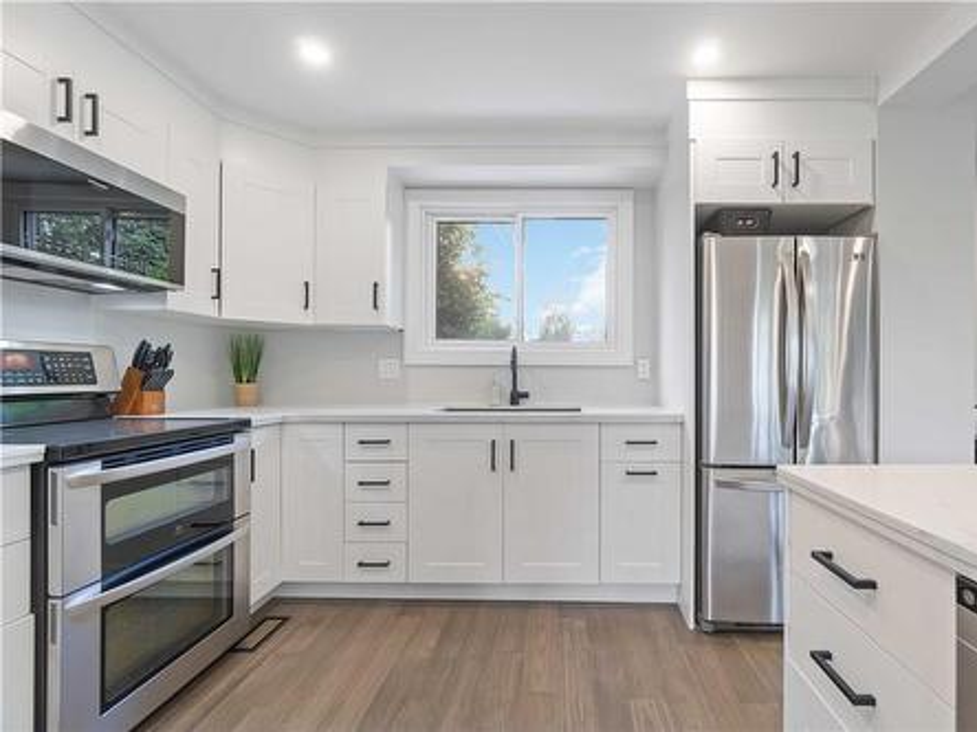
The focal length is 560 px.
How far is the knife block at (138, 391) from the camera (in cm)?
230.5
